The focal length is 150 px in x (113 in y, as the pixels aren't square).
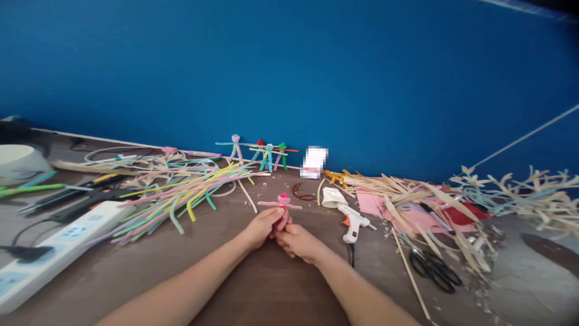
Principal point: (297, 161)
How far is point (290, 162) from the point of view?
1.771 feet

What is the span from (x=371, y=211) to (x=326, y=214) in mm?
153

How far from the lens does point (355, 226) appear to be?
37.9cm

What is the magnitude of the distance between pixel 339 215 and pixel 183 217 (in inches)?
15.50

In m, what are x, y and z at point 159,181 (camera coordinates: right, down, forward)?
(-0.381, 0.074, 0.405)

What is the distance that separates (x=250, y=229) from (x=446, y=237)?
0.54 meters

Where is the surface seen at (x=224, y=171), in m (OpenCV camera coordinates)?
(-0.222, 0.042, 0.450)

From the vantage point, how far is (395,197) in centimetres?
50.5

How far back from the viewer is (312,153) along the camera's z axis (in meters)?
0.47

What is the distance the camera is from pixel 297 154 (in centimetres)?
53.3

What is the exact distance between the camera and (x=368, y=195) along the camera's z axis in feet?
1.70

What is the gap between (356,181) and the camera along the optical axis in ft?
1.79

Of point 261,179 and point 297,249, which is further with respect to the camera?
point 261,179

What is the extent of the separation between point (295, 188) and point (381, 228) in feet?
0.92

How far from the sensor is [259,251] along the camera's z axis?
0.32 m

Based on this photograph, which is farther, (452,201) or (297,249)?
(452,201)

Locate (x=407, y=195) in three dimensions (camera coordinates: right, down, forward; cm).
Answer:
(38.4, 16.1, 50.9)

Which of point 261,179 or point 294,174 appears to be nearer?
point 261,179

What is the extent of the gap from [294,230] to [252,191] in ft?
0.68

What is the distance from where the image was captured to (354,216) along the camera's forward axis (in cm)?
40.2

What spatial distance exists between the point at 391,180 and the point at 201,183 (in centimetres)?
65.2
